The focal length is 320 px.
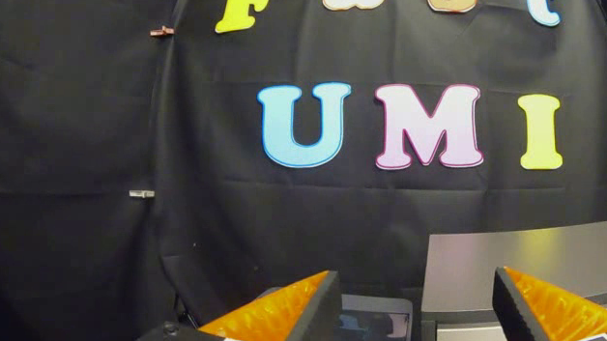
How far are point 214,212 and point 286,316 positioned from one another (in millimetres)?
1083

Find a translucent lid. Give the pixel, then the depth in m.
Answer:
(369,340), 0.534 m

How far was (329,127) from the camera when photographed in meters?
1.02

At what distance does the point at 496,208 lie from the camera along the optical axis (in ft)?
2.83

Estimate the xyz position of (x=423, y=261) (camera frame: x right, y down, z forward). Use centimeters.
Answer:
(36.4, 34.3, 92.7)

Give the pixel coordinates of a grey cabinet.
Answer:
[556,261]

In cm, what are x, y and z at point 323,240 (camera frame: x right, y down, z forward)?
(5.4, 25.9, 101.9)

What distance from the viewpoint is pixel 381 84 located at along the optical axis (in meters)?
0.98

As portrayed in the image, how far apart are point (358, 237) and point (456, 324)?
0.73 m

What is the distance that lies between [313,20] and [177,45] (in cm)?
63.4

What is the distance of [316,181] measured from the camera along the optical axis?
40.38 inches

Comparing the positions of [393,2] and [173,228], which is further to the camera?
[173,228]

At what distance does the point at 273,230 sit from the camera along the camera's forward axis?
1068 millimetres

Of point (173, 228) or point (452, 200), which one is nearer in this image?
point (452, 200)

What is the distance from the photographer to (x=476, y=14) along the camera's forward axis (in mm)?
872

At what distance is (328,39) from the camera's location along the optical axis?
103.2 cm

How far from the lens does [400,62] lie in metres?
0.96

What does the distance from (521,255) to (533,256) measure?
18 millimetres

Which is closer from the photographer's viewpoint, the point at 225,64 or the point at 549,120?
the point at 549,120
